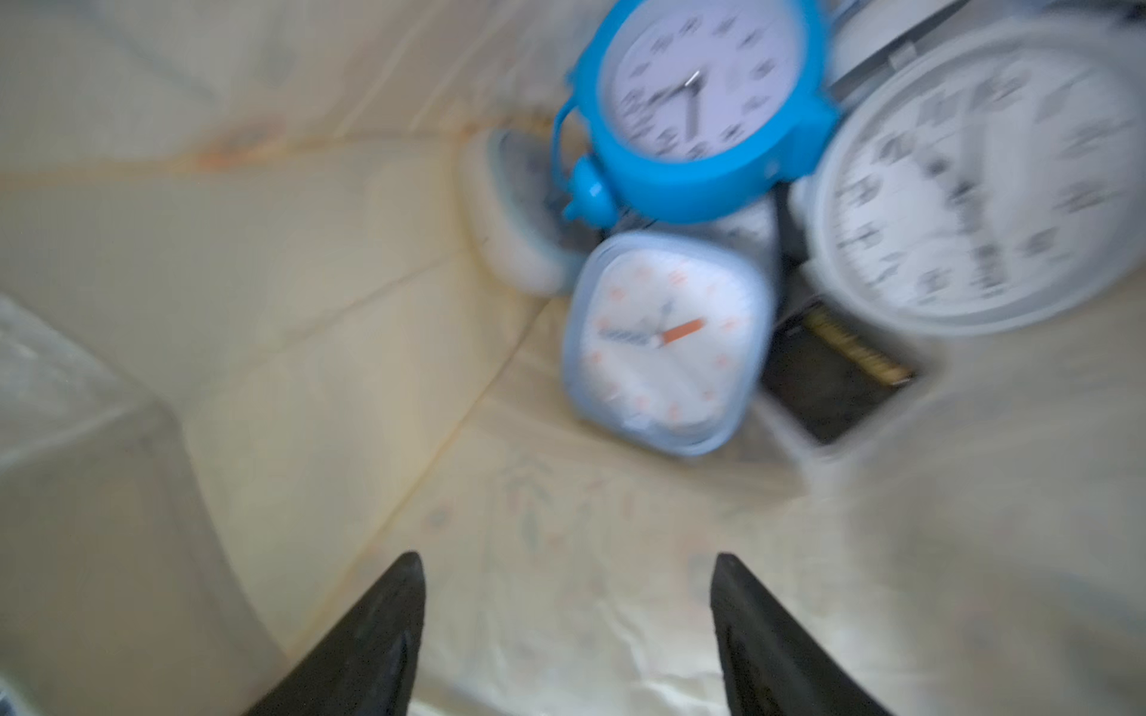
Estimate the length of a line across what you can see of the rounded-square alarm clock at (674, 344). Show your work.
Actual span ≈ 9.9 cm
Edges: (570, 316), (761, 367)
Span in the image = √((761 − 570)² + (367 − 316)²) = 198 px
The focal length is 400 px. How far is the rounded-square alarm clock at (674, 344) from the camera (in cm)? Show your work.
Distance = focal length × actual span ÷ span in the image = 400 × 9.9 ÷ 198 = 20.0 cm
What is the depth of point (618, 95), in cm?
19.2
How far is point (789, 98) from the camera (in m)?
0.158
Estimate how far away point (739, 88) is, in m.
0.171
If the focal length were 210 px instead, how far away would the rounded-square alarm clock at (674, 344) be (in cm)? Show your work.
Distance = focal length × actual span ÷ span in the image = 210 × 9.9 ÷ 198 = 10.5 cm
